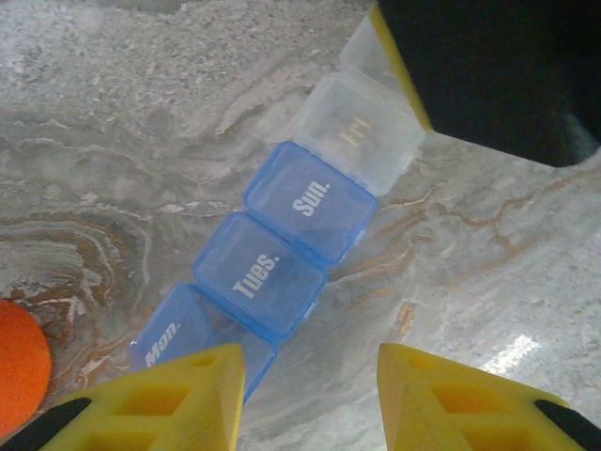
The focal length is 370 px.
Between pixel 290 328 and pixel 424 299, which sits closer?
pixel 290 328

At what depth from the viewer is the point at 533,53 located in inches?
2.56

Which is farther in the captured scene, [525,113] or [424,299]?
[424,299]

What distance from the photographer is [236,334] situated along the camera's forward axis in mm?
117

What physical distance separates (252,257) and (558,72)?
9.1cm

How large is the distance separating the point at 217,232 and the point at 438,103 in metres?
0.077

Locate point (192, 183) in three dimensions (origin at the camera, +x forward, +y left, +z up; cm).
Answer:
(14.4, 4.4, 1.7)

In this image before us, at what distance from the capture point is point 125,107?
0.486 feet

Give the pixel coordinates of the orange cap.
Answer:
(19, 362)

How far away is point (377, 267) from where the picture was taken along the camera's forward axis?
139 millimetres

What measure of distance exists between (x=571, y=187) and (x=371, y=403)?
112 mm

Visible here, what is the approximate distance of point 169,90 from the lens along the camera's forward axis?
14.8 cm

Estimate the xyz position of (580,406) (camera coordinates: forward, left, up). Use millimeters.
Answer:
(133, -100, -66)

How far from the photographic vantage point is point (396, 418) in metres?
0.075

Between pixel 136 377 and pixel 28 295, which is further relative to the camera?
pixel 28 295

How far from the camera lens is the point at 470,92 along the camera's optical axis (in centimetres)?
8.1

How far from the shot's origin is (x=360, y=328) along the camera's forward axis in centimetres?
13.7

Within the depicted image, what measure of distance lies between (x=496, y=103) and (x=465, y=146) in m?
0.070
